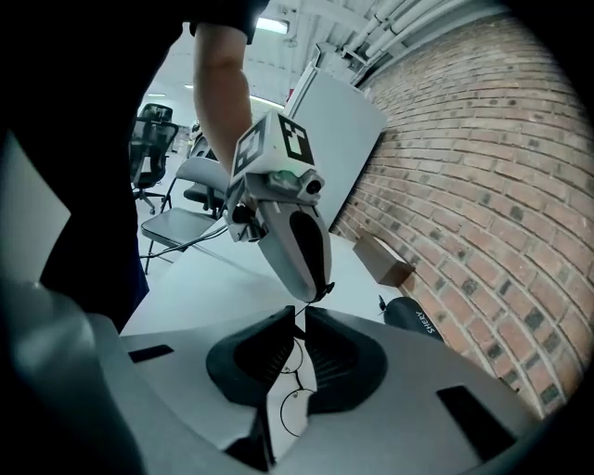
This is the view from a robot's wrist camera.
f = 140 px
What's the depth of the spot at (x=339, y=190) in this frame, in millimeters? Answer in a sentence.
In this image, the depth of the spot at (x=339, y=190) is roughly 820 millimeters.
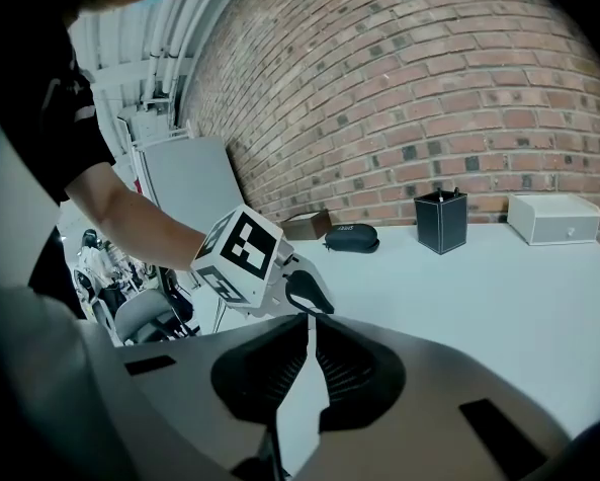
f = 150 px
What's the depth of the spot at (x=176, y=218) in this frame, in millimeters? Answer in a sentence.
In this image, the depth of the spot at (x=176, y=218) is roughly 711 millimeters.
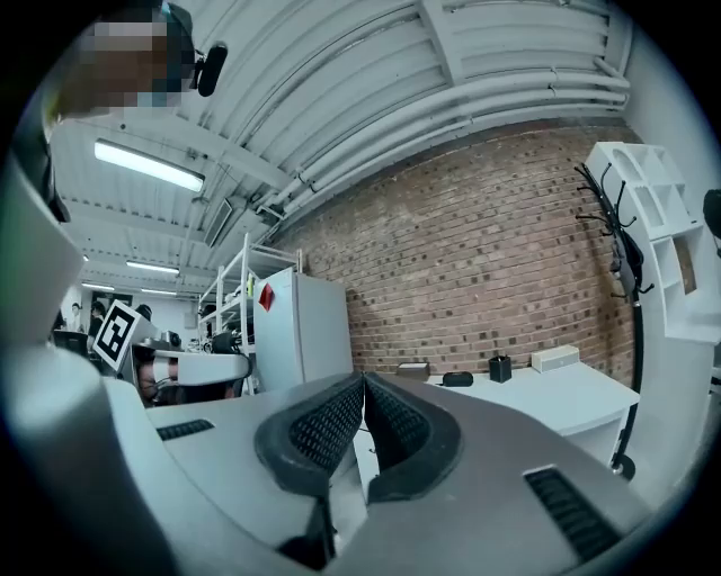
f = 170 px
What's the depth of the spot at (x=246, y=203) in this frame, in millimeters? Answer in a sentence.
In this image, the depth of the spot at (x=246, y=203) is roughly 1797 millimeters.
